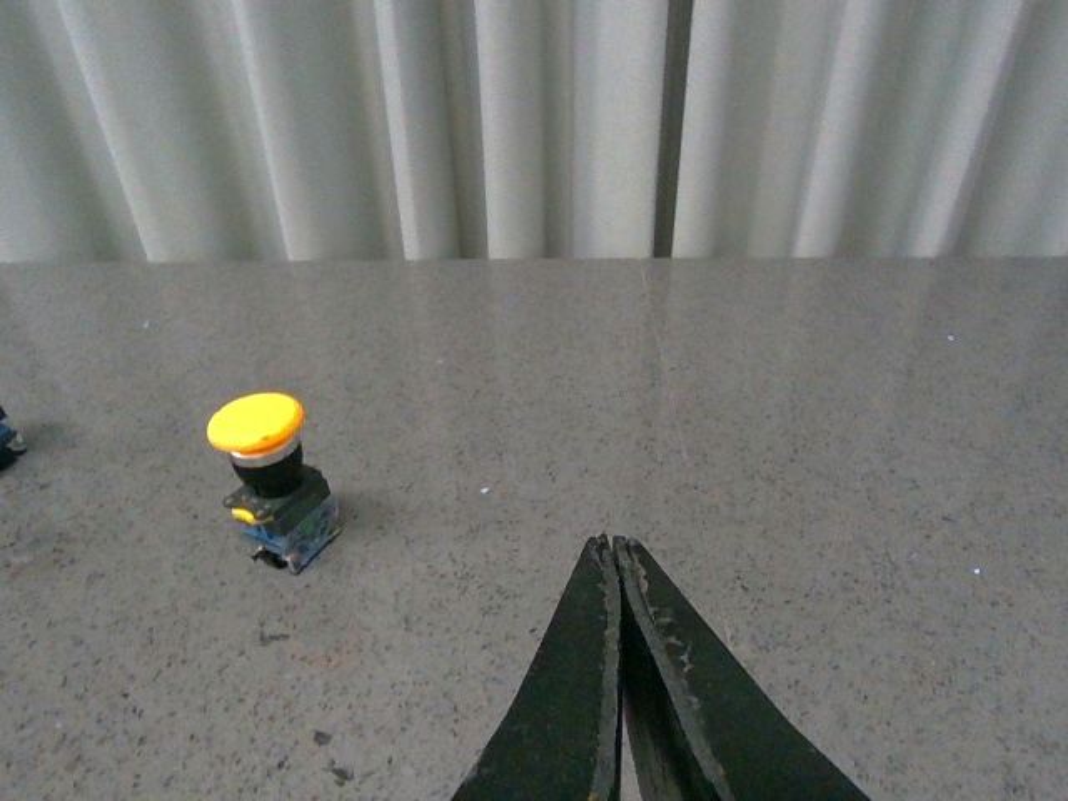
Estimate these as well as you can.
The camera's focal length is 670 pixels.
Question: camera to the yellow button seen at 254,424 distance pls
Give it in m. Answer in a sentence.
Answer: It's 0.280 meters away.

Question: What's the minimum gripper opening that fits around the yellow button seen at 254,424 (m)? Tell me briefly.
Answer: Somewhere near 0.038 meters.

